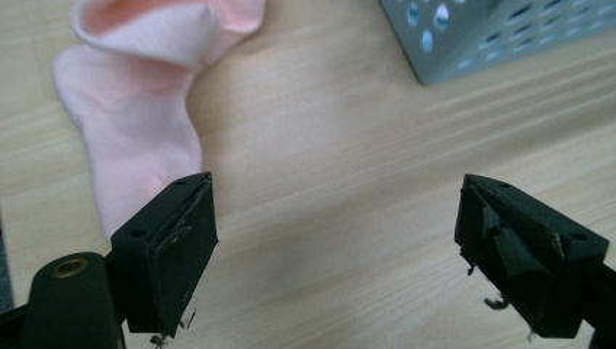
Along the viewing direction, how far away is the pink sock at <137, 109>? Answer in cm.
Roughly 15.3 cm
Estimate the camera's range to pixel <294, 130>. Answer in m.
Roughly 0.156 m
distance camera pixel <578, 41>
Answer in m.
Roughly 0.178 m
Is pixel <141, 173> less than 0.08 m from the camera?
No
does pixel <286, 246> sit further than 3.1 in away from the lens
Yes
